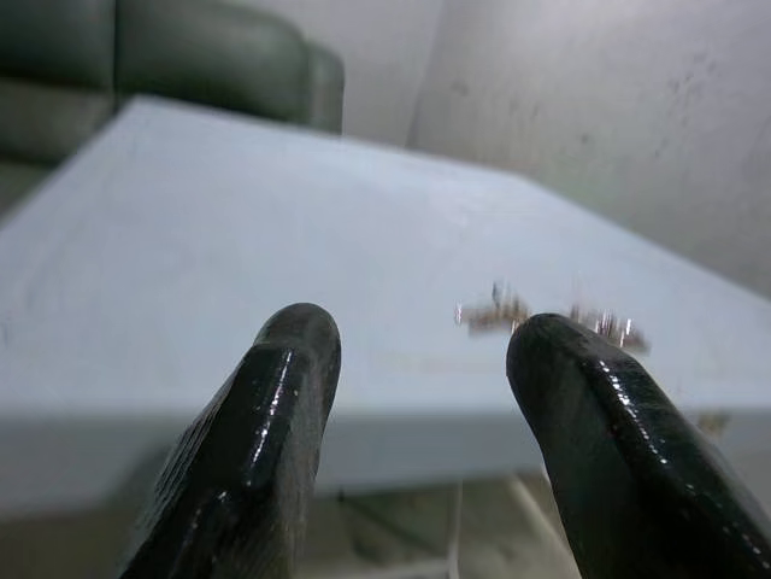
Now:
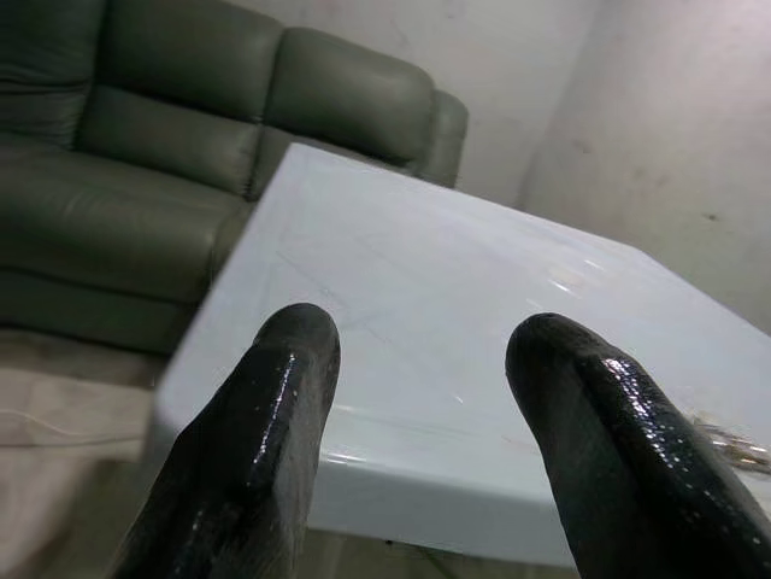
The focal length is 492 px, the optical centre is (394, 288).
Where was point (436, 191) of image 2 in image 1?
[310, 138]
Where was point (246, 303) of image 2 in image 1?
[42, 263]
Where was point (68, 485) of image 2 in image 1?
out of view
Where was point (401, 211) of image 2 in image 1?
[269, 160]
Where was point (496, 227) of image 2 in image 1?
[376, 168]
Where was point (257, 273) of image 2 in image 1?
[65, 230]
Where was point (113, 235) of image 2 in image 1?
out of view
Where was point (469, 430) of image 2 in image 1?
hidden
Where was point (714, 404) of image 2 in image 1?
[594, 302]
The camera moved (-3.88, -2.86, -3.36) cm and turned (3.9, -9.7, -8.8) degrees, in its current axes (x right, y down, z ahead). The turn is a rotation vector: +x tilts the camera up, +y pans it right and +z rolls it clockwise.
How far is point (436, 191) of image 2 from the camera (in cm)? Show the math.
In image 1: (310, 138)
Lens distortion: small
Corrected for the turn = (310, 138) rotated by (-3.9, 9.7, 8.8) degrees = (415, 171)
Shift in x = 415 - 436 = -21 px
Pixels from centre = 415 - 394 = 21 px
Depth = (focal length * move right - pixels from centre * move ahead) / shift = (492 * (-3.88) - 21 * (-3.36)) / (-21) = (-1908.96 - (-70.56)) / (-21) = -1838.4 / (-21) = 87.5 cm
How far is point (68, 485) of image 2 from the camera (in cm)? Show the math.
In image 1: out of view, so can't triangulate
Depth by eye: about 90.3 cm
